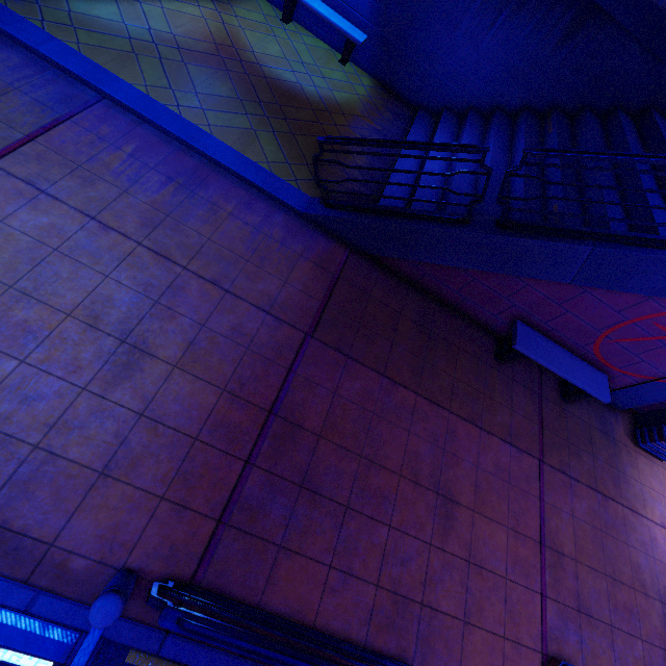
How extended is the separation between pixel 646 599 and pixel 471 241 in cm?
705

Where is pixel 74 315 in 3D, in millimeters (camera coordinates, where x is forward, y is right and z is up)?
(4176, -3243, 215)

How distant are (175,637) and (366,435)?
3105 millimetres

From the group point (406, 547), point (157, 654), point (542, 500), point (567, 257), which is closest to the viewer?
point (157, 654)

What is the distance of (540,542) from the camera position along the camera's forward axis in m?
5.52

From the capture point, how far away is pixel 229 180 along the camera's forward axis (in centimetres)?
610

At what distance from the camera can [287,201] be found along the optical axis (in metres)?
6.29

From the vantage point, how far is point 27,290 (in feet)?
13.4

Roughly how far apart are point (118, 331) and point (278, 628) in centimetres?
387

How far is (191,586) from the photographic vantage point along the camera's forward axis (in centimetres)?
351

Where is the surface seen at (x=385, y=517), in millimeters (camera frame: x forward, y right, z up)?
(4672, 737, -2591)

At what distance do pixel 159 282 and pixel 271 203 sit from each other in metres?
2.63

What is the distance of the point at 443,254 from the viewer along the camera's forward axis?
6055mm

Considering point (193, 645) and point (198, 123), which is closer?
point (193, 645)

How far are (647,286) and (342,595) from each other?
639 cm

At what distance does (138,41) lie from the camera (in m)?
6.53

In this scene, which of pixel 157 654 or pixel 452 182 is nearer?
pixel 157 654

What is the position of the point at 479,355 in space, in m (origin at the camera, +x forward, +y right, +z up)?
(6.80, 2.99, -0.46)

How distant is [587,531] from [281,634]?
5836 millimetres

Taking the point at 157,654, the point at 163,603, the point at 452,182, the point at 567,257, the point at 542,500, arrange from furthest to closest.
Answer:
the point at 452,182, the point at 542,500, the point at 567,257, the point at 157,654, the point at 163,603

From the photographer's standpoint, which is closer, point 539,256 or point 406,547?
point 406,547

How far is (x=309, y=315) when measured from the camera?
5.57 metres

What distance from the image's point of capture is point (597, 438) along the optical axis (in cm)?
720
